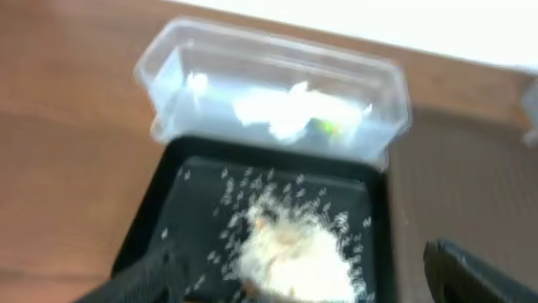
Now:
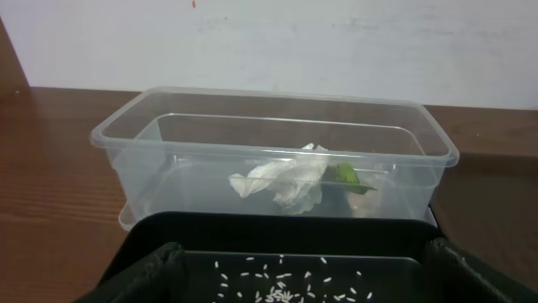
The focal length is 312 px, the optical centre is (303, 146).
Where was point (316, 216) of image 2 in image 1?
[300, 150]
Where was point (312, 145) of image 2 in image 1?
[303, 85]
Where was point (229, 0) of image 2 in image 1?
out of view
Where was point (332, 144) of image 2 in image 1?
[321, 87]
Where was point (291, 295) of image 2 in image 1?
[274, 200]
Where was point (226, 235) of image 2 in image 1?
[233, 154]
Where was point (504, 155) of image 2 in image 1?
[462, 111]
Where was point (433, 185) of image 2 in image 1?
[385, 141]
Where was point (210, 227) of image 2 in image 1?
[222, 147]
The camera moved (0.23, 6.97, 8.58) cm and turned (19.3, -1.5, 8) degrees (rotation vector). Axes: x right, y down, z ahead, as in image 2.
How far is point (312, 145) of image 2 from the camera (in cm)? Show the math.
In image 1: (303, 85)
Lens distortion: small
Without the rotation = (303, 85) rotated by (-19.3, 1.5, -8) degrees = (310, 191)
Parallax in y = 191 - 145 = 46 px
Pixels from centre = 191 - 146 = 45 px
Depth = (focal length * move down - pixels from centre * move ahead) / parallax = (312 * 6.97 - 45 * 8.58) / 46 = (2174.64 - 386.1) / 46 = 1788.54 / 46 = 38.9 cm
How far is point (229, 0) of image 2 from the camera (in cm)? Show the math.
In image 1: out of view, so can't triangulate
Depth: about 51.6 cm
